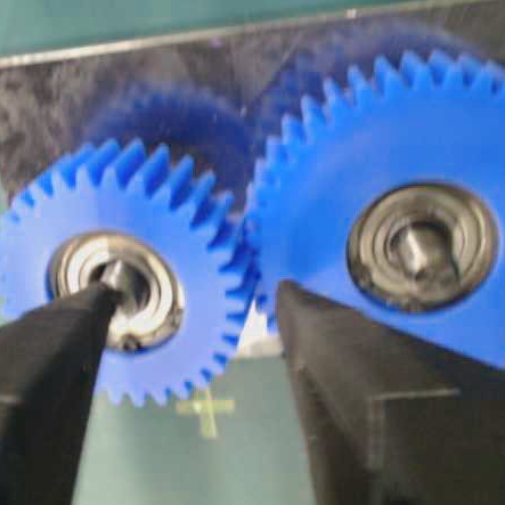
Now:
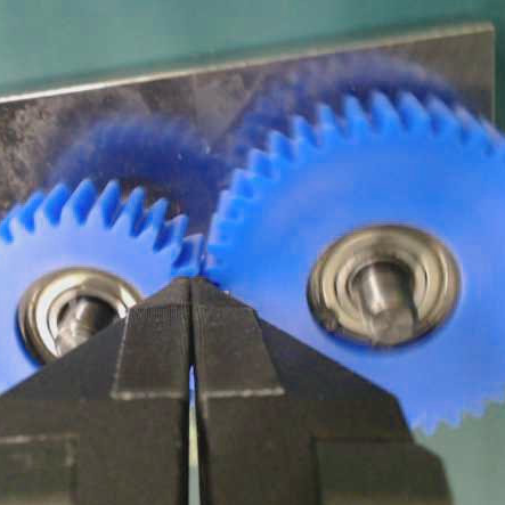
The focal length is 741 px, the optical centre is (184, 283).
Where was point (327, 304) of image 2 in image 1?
[363, 261]
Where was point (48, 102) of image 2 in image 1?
[85, 60]
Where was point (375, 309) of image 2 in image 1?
[416, 269]
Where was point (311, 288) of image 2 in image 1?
[350, 248]
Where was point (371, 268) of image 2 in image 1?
[409, 228]
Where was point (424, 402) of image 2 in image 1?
hidden
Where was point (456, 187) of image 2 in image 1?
[498, 146]
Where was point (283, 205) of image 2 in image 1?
[326, 162]
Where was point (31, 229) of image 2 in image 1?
[73, 184]
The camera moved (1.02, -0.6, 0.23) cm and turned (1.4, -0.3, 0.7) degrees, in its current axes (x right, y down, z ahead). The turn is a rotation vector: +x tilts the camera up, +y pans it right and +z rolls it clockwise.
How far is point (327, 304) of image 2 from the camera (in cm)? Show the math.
Match in image 1: (363, 261)
Lens distortion: small
Without the rotation = (363, 261) rotated by (-1.4, 0.3, -0.7) degrees = (367, 277)
Disparity in x = 367 - 327 = 40 px
Pixels from centre = 367 - 184 = 183 px
Depth = (focal length * move right - pixels from centre * move ahead) / disparity = (741 * 1.02 - 183 * 0.23) / 40 = (755.82 - 42.09) / 40 = 713.73 / 40 = 17.8 cm
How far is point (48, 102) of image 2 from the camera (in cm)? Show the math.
Match in image 1: (85, 60)
Lens distortion: small
Without the rotation = (85, 60) rotated by (-1.4, 0.3, -0.7) degrees = (87, 81)
Disparity in x = 87 - 48 = 39 px
Pixels from centre = 87 - 184 = -97 px
Depth = (focal length * move right - pixels from centre * move ahead) / disparity = (741 * 1.02 - (-97) * 0.23) / 39 = (755.82 - (-22.31)) / 39 = 778.13 / 39 = 20.0 cm
